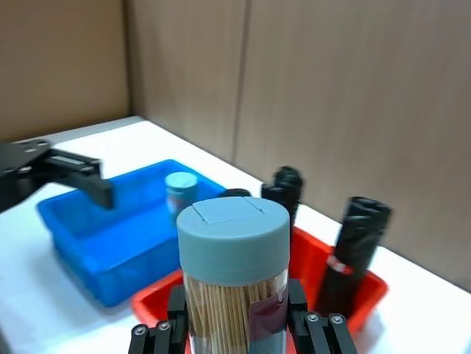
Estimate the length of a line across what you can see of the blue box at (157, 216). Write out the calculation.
Physical size: about 24.8 cm
Edge pixels: (63, 259), (223, 187)
Size in pixels = sqrt((223 - 63)^2 + (259 - 187)^2) = 175 px
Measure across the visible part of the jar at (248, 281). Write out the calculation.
Physical size: about 4.1 cm
Edge pixels: (184, 288), (287, 278)
Size in pixels = sqrt((287 - 184)^2 + (288 - 278)^2) = 103 px
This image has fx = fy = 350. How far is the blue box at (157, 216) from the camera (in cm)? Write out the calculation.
Distance = focal length * physical size / size in pixels = 350 * 24.8 / 175 = 49.6 cm
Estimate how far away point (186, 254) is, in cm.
13.2
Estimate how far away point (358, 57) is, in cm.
50.3
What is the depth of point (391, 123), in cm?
50.0
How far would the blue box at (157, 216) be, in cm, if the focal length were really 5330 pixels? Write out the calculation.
Distance = focal length * physical size / size in pixels = 5330 * 24.8 / 175 = 755.3 cm
